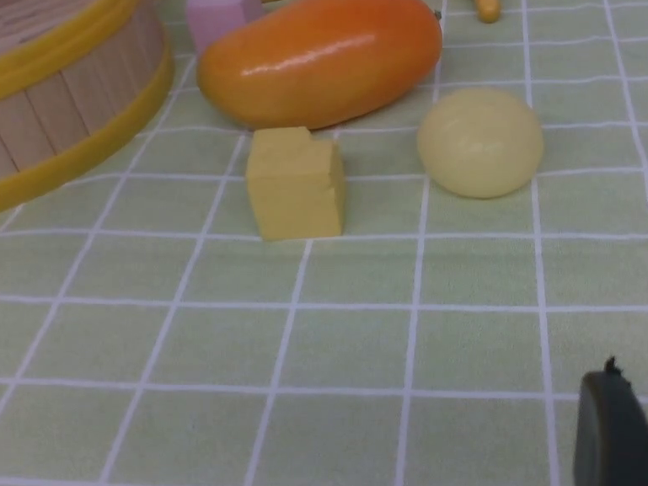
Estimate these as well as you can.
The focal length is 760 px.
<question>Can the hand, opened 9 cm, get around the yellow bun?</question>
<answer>Yes.</answer>
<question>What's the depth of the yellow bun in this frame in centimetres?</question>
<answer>32.0 cm, roughly.</answer>
